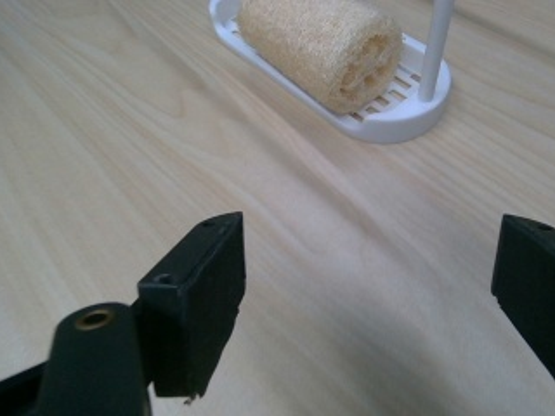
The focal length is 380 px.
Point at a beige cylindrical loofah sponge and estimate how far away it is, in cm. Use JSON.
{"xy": [328, 40], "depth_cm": 16.4}
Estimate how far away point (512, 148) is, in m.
0.18
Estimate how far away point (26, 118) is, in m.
0.21
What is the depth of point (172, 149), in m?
0.20
